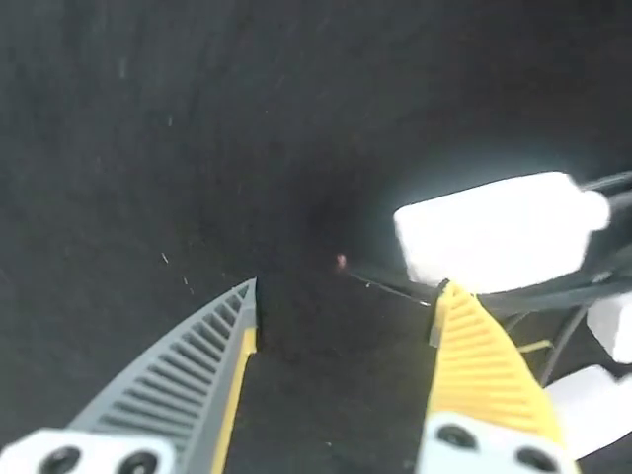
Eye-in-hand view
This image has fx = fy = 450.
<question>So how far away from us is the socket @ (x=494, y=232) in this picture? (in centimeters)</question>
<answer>The camera is 12.5 centimeters from the socket @ (x=494, y=232).</answer>
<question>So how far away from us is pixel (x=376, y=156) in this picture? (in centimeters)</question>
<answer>The camera is 12.5 centimeters from pixel (x=376, y=156).</answer>
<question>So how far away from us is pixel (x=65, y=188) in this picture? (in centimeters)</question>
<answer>The camera is 13.0 centimeters from pixel (x=65, y=188).</answer>
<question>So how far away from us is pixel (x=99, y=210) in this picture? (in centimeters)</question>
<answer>The camera is 13.5 centimeters from pixel (x=99, y=210).</answer>
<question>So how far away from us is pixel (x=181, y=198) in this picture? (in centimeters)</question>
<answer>The camera is 13.2 centimeters from pixel (x=181, y=198).</answer>
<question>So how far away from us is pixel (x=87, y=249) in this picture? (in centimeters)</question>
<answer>The camera is 14.3 centimeters from pixel (x=87, y=249).</answer>
